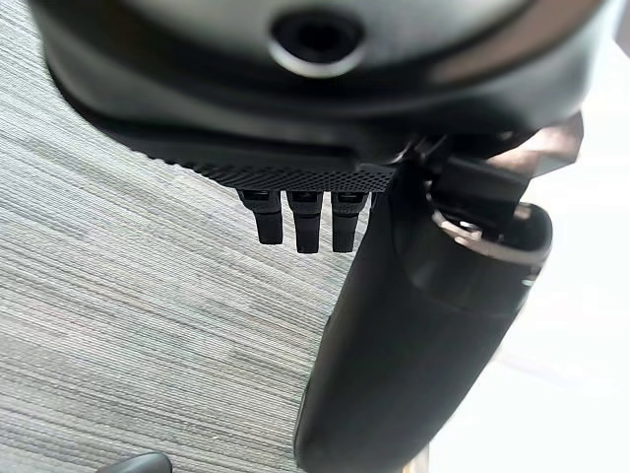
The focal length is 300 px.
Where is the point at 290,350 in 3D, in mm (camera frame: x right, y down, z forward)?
(-83, 222, 649)

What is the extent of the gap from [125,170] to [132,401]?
44.7cm

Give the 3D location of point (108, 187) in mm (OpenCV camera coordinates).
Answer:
(-440, -121, 597)

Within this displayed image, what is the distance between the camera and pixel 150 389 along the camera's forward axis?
520 millimetres

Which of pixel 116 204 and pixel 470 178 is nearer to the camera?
pixel 470 178

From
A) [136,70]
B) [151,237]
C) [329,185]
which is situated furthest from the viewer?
[151,237]

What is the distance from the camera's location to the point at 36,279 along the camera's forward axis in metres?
0.50

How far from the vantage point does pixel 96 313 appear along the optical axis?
52.3 centimetres

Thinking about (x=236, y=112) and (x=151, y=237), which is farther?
(x=151, y=237)

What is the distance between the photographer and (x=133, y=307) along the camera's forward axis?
1.803 feet

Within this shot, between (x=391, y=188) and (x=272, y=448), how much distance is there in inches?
25.68

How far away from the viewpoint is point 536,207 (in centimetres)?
5.8

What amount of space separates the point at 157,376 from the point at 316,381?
0.58 metres

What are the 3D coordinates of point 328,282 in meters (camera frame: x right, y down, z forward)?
(-0.002, 0.087, 0.754)

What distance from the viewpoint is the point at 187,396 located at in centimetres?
54.0

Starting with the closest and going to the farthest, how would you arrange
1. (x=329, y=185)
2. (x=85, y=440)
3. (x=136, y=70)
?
(x=136, y=70)
(x=329, y=185)
(x=85, y=440)

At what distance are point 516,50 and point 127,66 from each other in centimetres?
6.4

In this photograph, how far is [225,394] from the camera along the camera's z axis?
0.57m

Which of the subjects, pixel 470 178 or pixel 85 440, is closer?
pixel 470 178

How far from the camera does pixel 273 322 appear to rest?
0.65 m

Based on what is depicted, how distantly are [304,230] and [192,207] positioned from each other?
21.84 inches

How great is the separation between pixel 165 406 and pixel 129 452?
0.254ft

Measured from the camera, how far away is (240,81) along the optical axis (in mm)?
51
